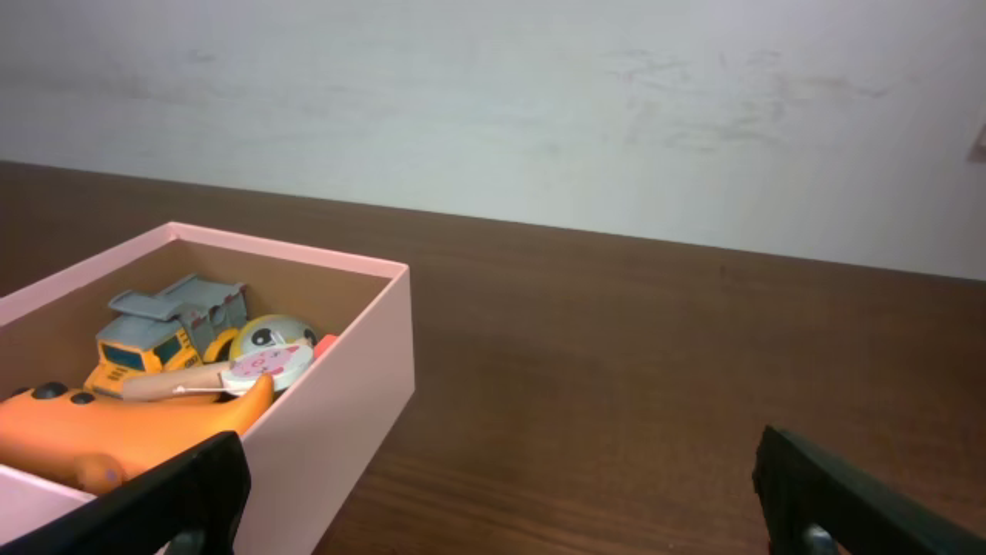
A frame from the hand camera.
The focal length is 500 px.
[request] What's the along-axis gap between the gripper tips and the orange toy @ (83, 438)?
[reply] The orange toy @ (83, 438): 0.107 metres.
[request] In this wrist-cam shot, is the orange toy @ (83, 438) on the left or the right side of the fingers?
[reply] Pretty sure it's left.
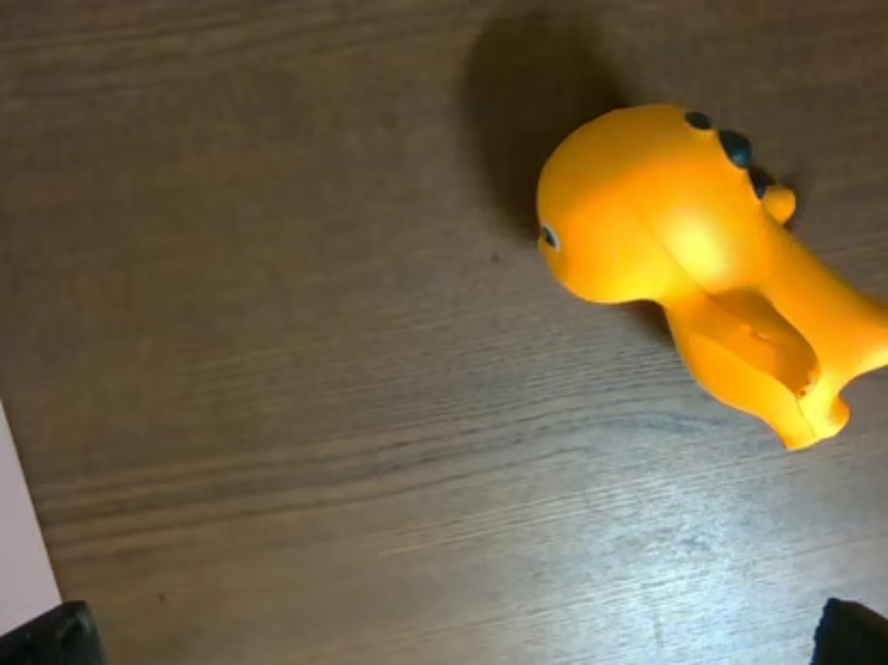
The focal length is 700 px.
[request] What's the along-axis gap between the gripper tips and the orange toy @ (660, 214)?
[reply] The orange toy @ (660, 214): 0.140 metres.
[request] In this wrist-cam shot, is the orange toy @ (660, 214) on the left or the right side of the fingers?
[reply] Pretty sure it's right.
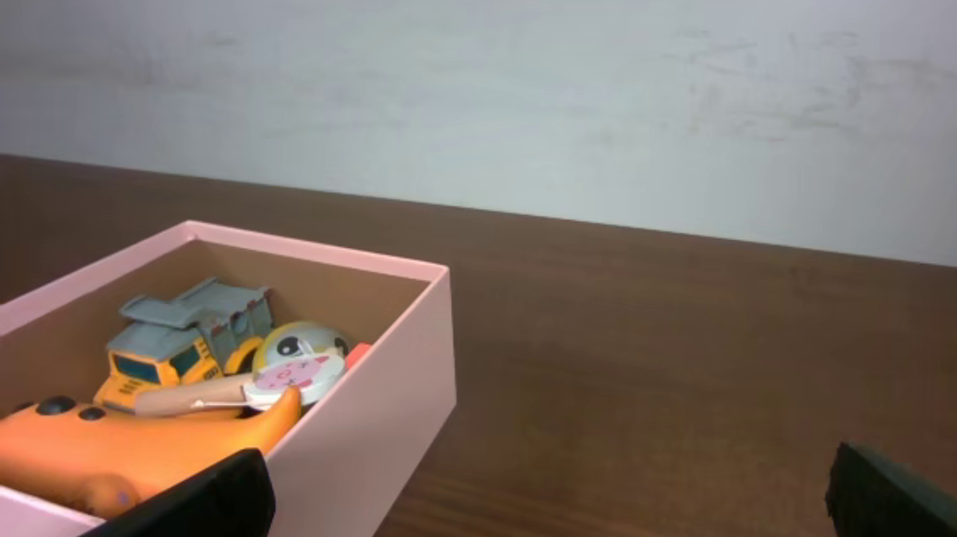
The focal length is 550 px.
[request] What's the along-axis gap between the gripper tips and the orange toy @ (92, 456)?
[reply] The orange toy @ (92, 456): 0.107 metres.
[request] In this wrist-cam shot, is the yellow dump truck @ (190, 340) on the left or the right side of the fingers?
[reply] Pretty sure it's left.
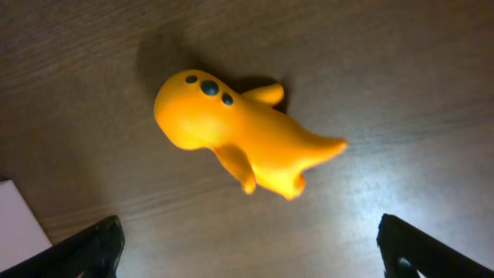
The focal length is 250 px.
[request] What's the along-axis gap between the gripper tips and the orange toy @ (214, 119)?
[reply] The orange toy @ (214, 119): 0.096 metres.
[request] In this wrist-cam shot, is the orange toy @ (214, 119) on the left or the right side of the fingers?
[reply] Pretty sure it's left.
